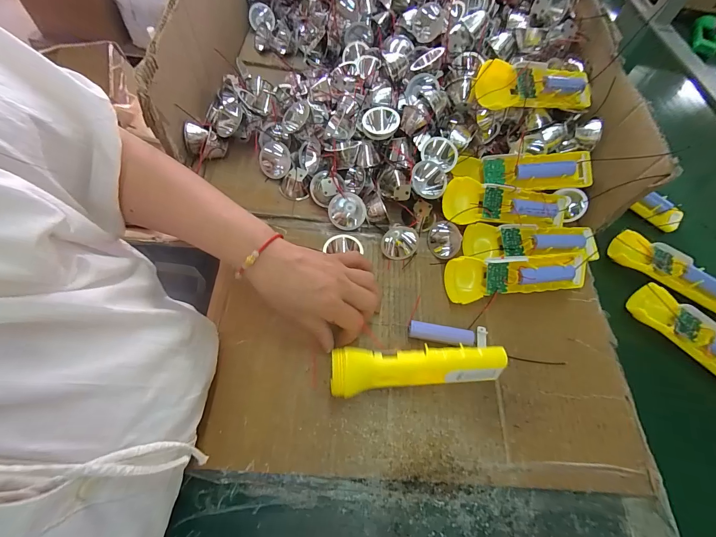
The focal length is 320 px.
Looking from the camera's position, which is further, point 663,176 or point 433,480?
point 663,176

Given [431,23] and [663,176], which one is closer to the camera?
[663,176]

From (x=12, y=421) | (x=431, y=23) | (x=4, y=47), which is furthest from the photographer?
(x=431, y=23)

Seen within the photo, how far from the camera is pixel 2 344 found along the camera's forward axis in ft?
0.498

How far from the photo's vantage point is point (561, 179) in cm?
37.3

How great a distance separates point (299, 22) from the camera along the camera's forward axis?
0.521m

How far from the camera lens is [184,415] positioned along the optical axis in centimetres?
23.2

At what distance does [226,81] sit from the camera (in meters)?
0.428

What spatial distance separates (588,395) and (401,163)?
0.309 metres

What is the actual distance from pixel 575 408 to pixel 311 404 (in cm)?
25.0

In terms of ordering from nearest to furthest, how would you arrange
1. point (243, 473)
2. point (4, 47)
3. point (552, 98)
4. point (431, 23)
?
point (4, 47) < point (243, 473) < point (552, 98) < point (431, 23)

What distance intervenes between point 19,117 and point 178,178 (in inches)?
4.08

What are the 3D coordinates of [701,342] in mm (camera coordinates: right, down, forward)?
(347, 75, 328)

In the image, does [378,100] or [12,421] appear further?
[378,100]

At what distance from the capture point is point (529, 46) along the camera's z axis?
38.0 cm

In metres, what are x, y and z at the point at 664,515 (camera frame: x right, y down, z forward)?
(0.254, 0.205, 0.268)

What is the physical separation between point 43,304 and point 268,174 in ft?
0.919

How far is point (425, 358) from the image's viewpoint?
11.38 inches

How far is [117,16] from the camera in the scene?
1.170m

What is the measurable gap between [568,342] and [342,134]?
34.2 centimetres

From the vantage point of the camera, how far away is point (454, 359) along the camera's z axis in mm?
290

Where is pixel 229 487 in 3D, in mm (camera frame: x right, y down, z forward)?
(-109, 186, 275)

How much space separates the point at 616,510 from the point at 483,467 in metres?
0.111
